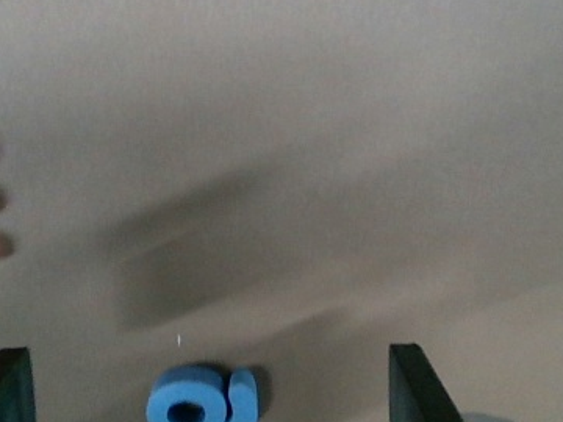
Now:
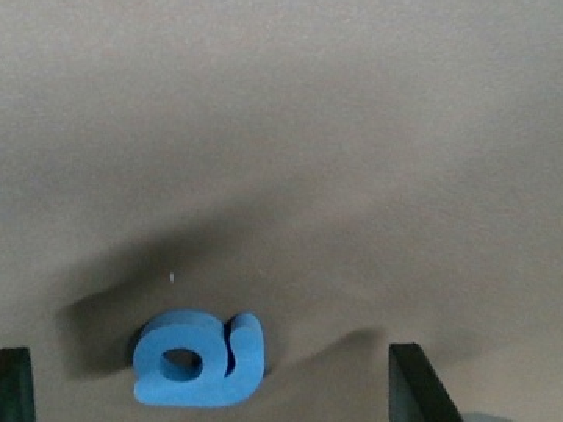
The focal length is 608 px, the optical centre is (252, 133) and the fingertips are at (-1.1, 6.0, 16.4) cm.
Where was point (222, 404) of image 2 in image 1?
out of view
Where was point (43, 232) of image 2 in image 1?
[68, 303]
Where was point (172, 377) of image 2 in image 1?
out of view
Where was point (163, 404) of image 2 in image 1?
out of view
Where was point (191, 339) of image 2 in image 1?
[194, 394]
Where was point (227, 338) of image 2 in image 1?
[226, 392]
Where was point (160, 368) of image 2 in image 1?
[168, 418]
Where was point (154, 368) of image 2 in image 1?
[163, 418]
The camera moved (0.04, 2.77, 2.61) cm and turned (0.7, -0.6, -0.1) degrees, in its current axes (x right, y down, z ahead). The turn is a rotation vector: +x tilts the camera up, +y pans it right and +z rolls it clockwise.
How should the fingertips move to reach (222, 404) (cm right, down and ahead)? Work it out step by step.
Same point in image 1: out of view, so can't triangulate
Depth by eye ≈ 15.3 cm
Right of the camera = (x − centre x) × depth ÷ focal length = (222 − 252) × 15.3 ÷ 608 = -0.8 cm
Down from the camera = (y − centre y) × depth ÷ focal length = (404 − 133) × 15.3 ÷ 608 = 6.8 cm
Offset = (right, down, depth) − fingertips = (-0.8, 6.8, 15.3) − (-1.1, 6.0, 16.4) = (0.3, 0.8, -1.1) cm
Would the fingertips close on that exact spot? yes
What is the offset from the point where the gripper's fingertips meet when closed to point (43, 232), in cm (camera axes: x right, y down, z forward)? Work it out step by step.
Same point in image 1: (68, 303)
Lens distortion: small
With the camera's turn undone = (68, 303) rotated by (-0.7, 0.6, 0.1) degrees = (74, 310)
Disparity in y = 310 − 232 = 78 px
Pixels from centre = 310 − 133 = 177 px
Depth = (focal length × move down − pixels from centre × move ahead) ÷ disparity = (608 × 2.77 − 177 × 2.61) ÷ 78 = (1684.16 − 461.97) ÷ 78 = 1222.19 ÷ 78 = 15.7 cm
Right of the camera = (x − centre x) × depth ÷ focal length = (43 − 252) × 15.7 ÷ 608 = -5.4 cm
Down from the camera = (y − centre y) × depth ÷ focal length = (232 − 133) × 15.7 ÷ 608 = 2.6 cm
Offset = (right, down, depth) − fingertips = (-5.4, 2.6, 15.7) − (-1.1, 6.0, 16.4) = (-4.3, -3.4, -0.7) cm
Would the fingertips close on that exact spot? no
